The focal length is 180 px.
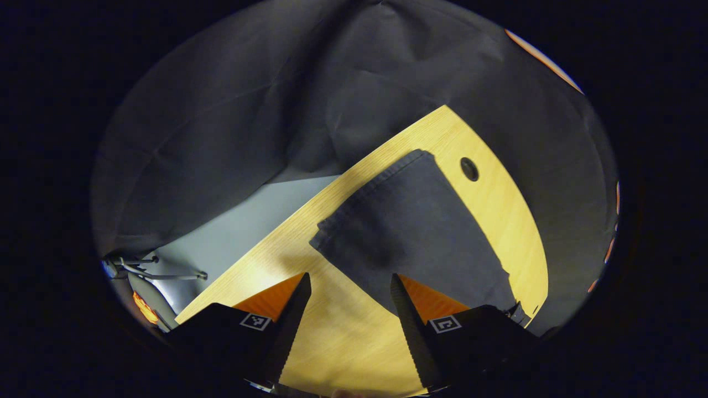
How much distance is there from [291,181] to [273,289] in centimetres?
84.3

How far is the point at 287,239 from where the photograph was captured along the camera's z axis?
0.183 meters

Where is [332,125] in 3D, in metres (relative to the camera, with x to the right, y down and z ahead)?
(-0.073, -0.301, 0.552)

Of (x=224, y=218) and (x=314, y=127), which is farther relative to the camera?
(x=224, y=218)

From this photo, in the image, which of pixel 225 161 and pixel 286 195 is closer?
pixel 225 161

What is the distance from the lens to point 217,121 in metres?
0.258

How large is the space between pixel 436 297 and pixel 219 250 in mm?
1042

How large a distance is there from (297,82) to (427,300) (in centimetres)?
49.9

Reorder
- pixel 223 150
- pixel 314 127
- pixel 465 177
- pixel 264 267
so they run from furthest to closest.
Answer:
pixel 314 127 → pixel 223 150 → pixel 465 177 → pixel 264 267

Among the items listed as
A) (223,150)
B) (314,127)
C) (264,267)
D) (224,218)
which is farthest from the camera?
(224,218)

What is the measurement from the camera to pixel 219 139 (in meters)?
0.307

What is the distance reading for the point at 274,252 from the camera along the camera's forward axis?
6.95 inches

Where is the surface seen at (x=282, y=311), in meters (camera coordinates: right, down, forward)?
(-0.043, 0.075, 0.081)

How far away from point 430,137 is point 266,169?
622 millimetres

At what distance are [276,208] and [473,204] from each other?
2.774ft

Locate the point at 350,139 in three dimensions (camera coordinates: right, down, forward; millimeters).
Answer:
(-11, -259, 598)

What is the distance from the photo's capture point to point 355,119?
0.512m

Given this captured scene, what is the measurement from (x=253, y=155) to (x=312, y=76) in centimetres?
33.2

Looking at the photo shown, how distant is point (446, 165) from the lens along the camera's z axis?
0.250m

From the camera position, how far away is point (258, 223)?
2.670 feet

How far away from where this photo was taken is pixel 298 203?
877mm

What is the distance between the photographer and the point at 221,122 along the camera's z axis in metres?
0.269

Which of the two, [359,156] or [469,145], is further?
[359,156]
